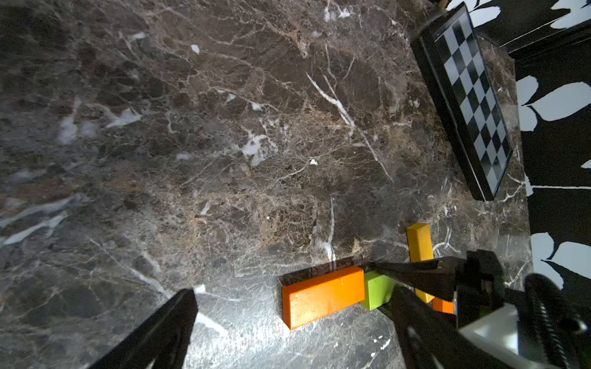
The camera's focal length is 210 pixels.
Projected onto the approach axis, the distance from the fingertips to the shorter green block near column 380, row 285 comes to 89 mm.
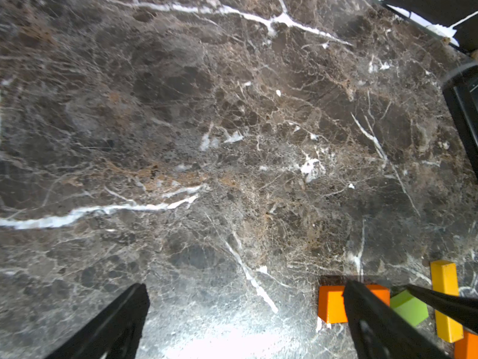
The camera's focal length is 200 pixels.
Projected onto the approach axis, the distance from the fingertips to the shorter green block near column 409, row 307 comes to 85 mm.
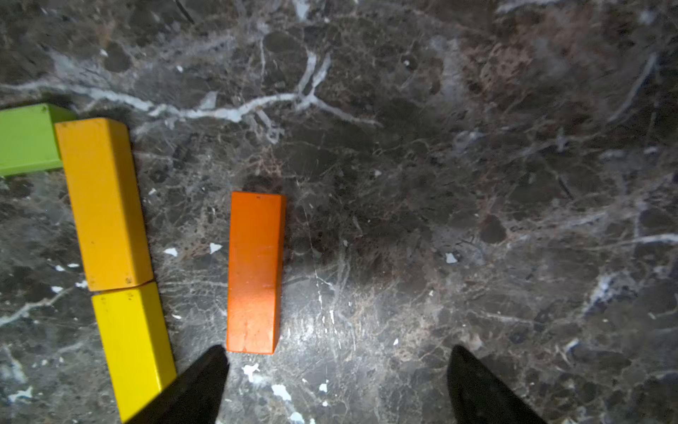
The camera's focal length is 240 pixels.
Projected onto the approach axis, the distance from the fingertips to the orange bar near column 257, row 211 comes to 59 mm.
